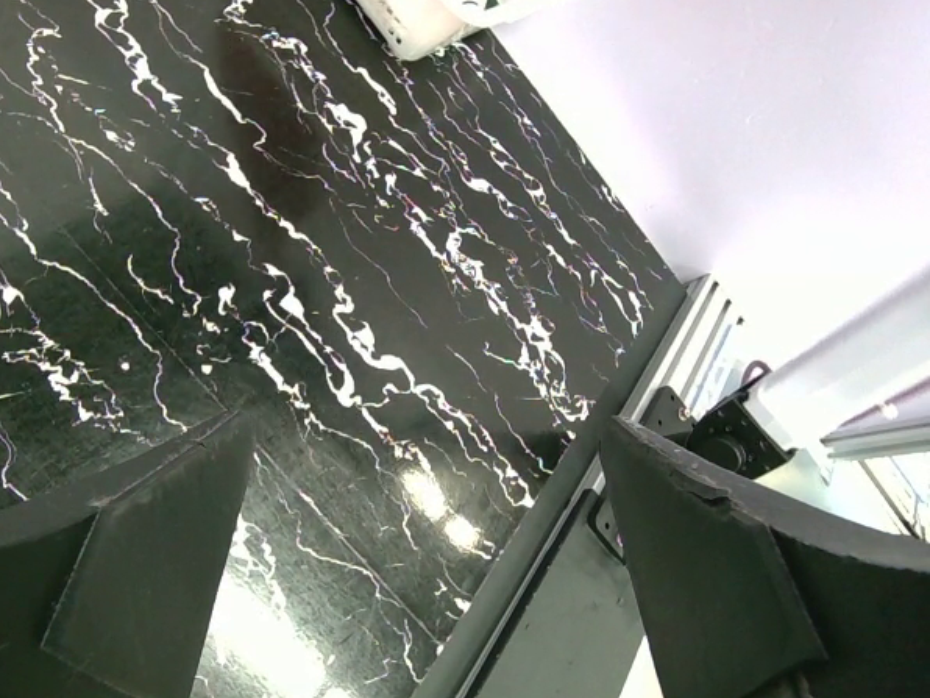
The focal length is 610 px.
Should the hand be moved left or right to match up with the metal rail located at (x=556, y=595)? right
